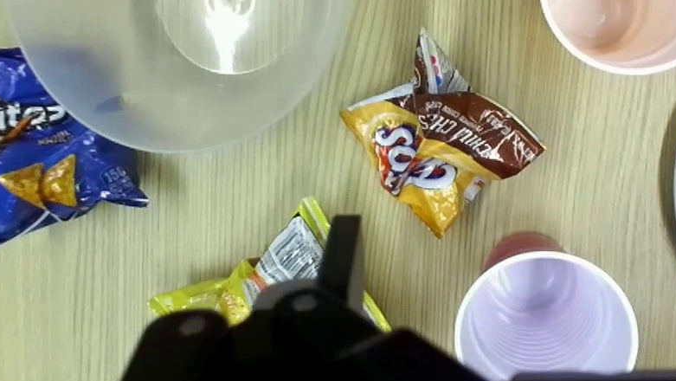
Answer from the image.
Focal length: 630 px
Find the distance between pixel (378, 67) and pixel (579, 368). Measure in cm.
I'd say 23.2 cm.

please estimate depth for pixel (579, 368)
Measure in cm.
The camera is 35.6 cm from pixel (579, 368).

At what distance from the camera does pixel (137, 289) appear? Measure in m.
Estimated at 0.499 m.

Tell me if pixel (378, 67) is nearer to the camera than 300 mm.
Nope.

